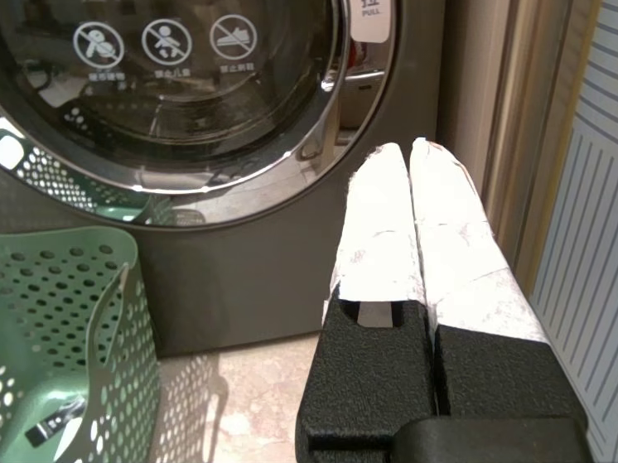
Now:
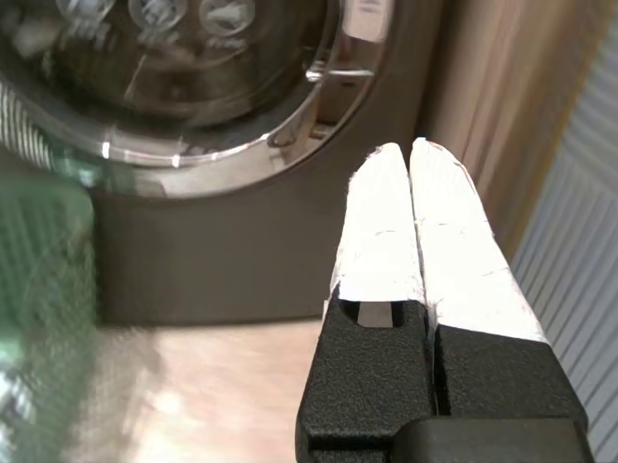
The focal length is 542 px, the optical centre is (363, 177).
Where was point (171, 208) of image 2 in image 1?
[212, 235]
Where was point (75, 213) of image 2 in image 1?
[122, 252]
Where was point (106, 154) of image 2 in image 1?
[141, 192]
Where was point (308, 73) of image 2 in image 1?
[323, 83]
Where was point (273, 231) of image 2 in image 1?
[314, 243]
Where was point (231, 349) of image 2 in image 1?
[291, 364]
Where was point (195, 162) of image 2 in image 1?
[227, 187]
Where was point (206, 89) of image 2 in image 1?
[229, 114]
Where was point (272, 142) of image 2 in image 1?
[300, 156]
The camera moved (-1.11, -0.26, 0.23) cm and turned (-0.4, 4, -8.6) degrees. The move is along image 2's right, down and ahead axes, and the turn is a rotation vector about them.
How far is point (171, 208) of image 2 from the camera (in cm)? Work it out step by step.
Match in image 1: (212, 235)
Lens distortion: small
With the camera's turn undone = (212, 235) rotated by (0.4, -4, 8.6) degrees = (164, 206)
Parallax in x = 164 - 171 = -7 px, too small to triangulate
Depth by eye ≈ 75.0 cm
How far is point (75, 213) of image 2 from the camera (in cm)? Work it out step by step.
Match in image 1: (122, 252)
Lens distortion: small
With the camera's turn undone = (122, 252) rotated by (0.4, -4, 8.6) degrees = (67, 210)
Parallax in x = 67 - 75 = -8 px, too small to triangulate
Depth by eye ≈ 71.0 cm
